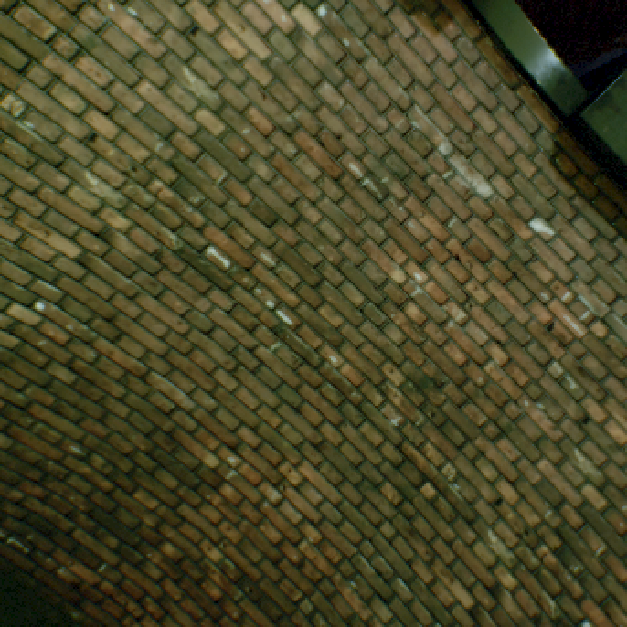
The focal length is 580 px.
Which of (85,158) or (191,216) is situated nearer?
(85,158)

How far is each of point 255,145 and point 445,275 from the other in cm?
134

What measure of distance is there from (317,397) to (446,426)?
0.83 meters

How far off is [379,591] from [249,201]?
2547 mm

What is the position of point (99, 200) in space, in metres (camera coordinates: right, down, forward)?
(-1.08, -0.61, 3.25)

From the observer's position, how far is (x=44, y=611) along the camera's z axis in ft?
14.0

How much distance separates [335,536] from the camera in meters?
3.89

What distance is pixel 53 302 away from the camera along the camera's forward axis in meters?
3.50

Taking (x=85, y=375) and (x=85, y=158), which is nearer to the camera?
(x=85, y=158)

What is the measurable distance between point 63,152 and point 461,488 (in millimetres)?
2927

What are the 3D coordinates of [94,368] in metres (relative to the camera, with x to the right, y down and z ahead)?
(-1.22, 0.29, 3.68)

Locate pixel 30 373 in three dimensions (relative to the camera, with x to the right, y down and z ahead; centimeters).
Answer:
(-155, 32, 366)

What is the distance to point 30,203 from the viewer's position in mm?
3186

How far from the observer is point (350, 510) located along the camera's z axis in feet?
12.6

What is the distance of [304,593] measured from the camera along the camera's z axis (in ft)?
13.1

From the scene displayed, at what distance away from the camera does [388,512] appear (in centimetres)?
380

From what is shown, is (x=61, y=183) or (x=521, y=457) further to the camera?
(x=521, y=457)

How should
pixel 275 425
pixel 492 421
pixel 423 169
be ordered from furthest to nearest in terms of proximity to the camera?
pixel 275 425
pixel 492 421
pixel 423 169

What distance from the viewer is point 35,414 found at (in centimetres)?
377

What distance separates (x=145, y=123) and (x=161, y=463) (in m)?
2.07

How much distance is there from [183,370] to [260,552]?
1.30 m

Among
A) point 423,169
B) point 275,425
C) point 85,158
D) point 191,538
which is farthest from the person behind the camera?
point 191,538

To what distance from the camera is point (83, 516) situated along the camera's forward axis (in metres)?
4.05
